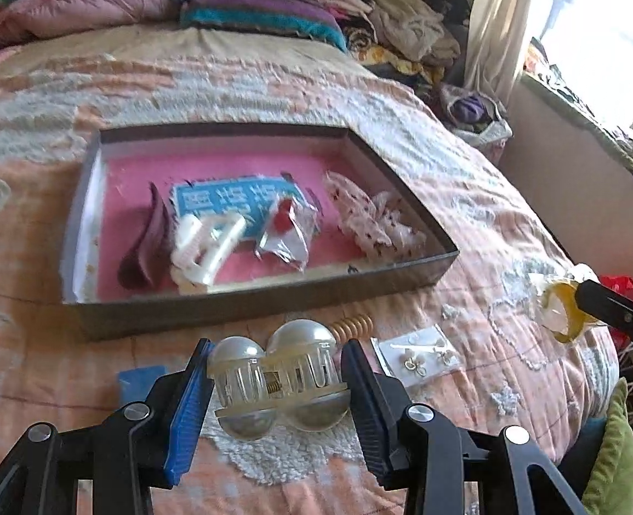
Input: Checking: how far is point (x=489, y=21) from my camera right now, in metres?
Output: About 1.339 metres
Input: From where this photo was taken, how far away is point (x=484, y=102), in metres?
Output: About 1.431 metres
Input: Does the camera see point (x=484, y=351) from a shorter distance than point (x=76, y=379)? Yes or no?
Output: No
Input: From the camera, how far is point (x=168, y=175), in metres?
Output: About 0.306 metres
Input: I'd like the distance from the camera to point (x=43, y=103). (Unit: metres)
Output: About 0.358 metres
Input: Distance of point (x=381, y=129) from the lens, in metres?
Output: About 0.555 metres
